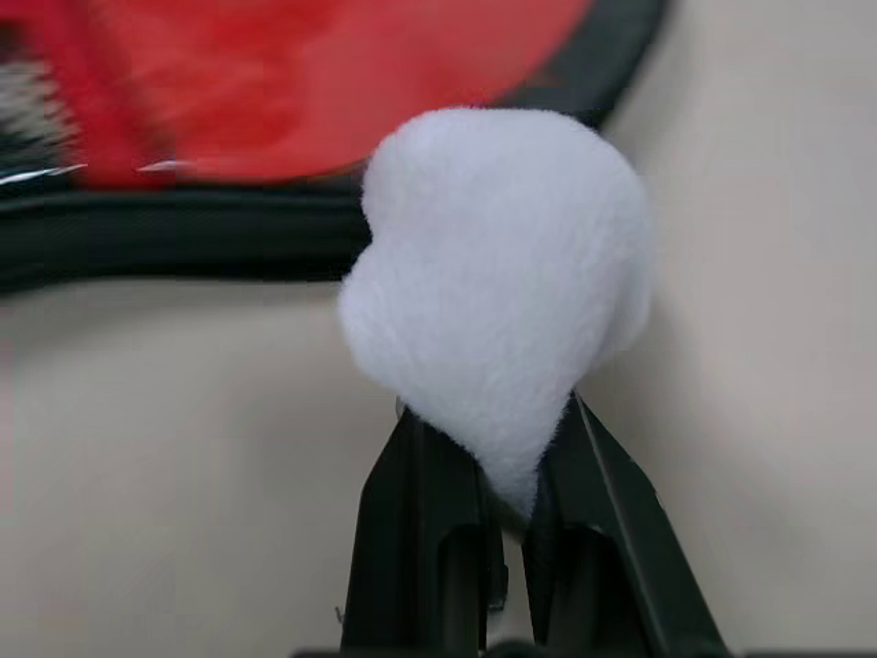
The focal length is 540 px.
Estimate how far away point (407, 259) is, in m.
0.066
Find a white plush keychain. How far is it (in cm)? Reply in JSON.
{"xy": [499, 281], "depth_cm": 6.2}
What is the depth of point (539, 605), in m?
0.068
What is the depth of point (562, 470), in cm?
6.3
